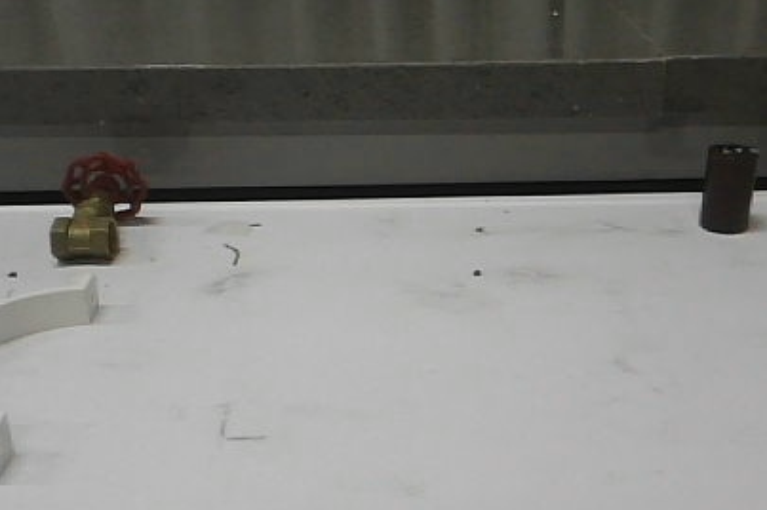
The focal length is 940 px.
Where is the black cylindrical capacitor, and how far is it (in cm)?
(729, 172), 57.6 cm
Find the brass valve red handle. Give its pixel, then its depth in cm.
(109, 187), 60.0 cm
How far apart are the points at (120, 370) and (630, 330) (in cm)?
25.7
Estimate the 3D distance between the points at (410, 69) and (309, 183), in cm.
11.1
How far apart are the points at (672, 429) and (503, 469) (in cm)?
8.1
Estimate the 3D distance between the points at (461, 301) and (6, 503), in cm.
25.1
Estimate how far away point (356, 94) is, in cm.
62.3
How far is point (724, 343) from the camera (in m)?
0.474
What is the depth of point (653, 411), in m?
0.418
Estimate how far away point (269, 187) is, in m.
0.665
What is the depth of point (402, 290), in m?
0.535
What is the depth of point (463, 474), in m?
0.380
